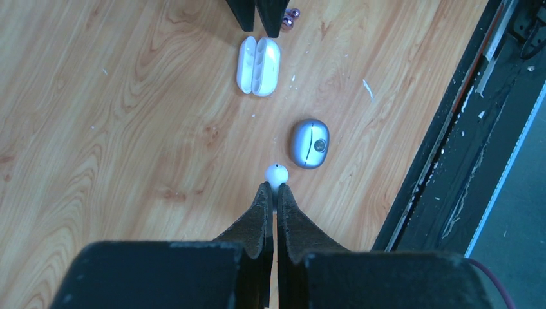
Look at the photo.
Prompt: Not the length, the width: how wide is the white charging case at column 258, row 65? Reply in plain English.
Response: Width-wise, the white charging case at column 258, row 65 comes in at 47 mm.

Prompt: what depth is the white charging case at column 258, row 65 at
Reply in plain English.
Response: The z-distance from the camera to the white charging case at column 258, row 65 is 324 mm.

